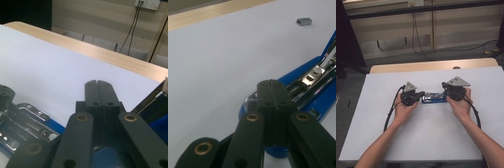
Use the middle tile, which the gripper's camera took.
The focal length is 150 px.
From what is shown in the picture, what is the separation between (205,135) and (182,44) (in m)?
0.14

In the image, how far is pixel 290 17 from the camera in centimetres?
28.4

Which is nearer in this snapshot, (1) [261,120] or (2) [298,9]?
(1) [261,120]

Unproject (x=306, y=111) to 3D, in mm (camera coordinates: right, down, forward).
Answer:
(45, 23, 126)

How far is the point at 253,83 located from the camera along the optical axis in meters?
0.17

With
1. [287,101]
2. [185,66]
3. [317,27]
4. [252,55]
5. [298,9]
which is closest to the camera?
[287,101]

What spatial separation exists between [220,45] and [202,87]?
0.259 feet

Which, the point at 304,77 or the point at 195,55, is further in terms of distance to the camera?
the point at 195,55

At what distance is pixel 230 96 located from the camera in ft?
0.50

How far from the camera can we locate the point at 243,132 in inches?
2.43

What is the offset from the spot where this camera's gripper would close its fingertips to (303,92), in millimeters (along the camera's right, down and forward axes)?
(29, -1, 5)

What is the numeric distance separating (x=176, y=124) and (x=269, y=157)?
81 mm

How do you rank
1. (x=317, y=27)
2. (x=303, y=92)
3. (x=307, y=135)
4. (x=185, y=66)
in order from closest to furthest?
(x=307, y=135) < (x=303, y=92) < (x=185, y=66) < (x=317, y=27)

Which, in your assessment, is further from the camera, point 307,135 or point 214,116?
point 214,116

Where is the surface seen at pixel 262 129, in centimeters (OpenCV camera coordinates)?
(0.4, 1.9, 6.4)

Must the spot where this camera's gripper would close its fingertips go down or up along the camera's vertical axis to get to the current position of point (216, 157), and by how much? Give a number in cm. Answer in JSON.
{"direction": "down", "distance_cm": 1.9}

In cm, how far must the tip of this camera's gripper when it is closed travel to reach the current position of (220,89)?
6.2

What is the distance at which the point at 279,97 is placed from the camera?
86 millimetres

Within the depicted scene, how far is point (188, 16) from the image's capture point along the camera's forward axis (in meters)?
0.31

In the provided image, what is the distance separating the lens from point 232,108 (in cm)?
14.3

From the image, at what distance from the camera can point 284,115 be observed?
0.08m

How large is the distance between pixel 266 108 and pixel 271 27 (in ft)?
0.68

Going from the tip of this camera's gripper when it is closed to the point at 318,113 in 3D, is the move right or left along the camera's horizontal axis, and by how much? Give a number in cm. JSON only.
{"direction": "right", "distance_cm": 4.2}

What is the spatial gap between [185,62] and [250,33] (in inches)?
4.26

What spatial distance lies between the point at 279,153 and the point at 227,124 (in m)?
0.05

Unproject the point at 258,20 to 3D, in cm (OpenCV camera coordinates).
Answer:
(1.2, -11.2, 26.8)

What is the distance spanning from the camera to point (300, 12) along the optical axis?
0.30m
